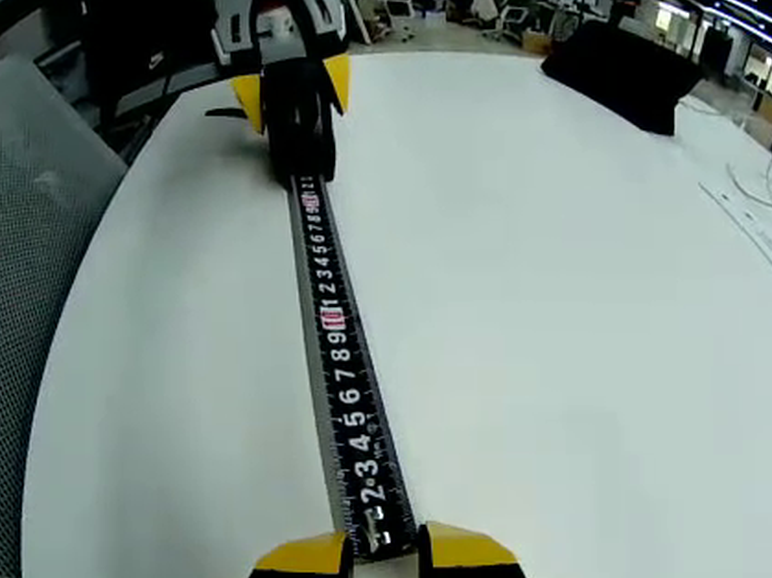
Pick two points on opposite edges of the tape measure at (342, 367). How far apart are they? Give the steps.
True span ≈ 2.5 cm
Endpoints: (310, 376), (369, 360)
Span in pixels = sqrt((369 - 310)^2 + (376 - 360)^2) = 61 px
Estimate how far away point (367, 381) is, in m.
0.155
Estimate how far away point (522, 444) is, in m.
0.148
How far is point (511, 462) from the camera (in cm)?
14.4
